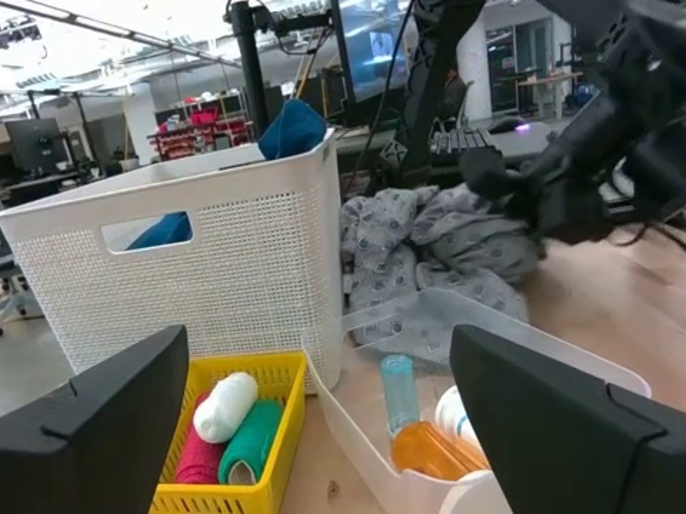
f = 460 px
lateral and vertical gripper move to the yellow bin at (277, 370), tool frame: 1.3 centimeters left; 16.9 centimeters down
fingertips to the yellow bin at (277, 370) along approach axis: 24.6 centimeters
